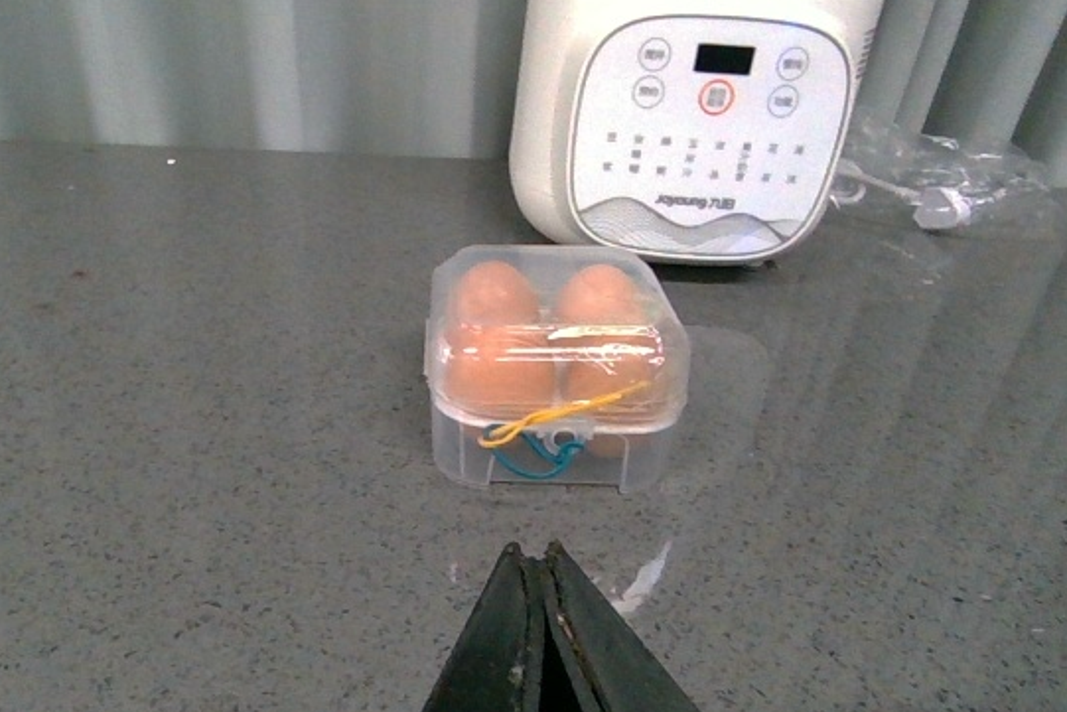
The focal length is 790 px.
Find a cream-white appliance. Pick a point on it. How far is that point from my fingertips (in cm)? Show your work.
Where the fingertips would meet: at (519, 572), depth ≈ 10.2 cm
Cream-white appliance: at (695, 50), depth ≈ 41.4 cm
Ahead = object depth - fingertip depth = 41.4 - 10.2 = 31.2 cm
Right of the fingertips ≈ 12.0 cm
Down from the fingertips ≈ -21.0 cm
Total distance = √(ahead² + right² + down²) = √(31.2² + 12.0² + (-21.0)²) = 39.5 cm
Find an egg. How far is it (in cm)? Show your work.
Location: (497, 369)
Edge pixels: (444, 371), (555, 371)
Apparent span = 555 - 444 = 111 px
Physical span ≈ 4.1 cm
Distance from the camera = focal length · physical span / apparent span = 790 · 4.1 / 111 = 29.2 cm
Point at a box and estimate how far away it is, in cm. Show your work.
Location: (555, 344)
Edge pixels: (426, 369), (687, 369)
Apparent span = 687 - 426 = 261 px
Physical span ≈ 9.7 cm
Distance from the camera = focal length · physical span / apparent span = 790 · 9.7 / 261 = 29.4 cm
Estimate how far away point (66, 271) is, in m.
0.47
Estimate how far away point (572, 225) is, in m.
0.48
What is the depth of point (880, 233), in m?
0.59
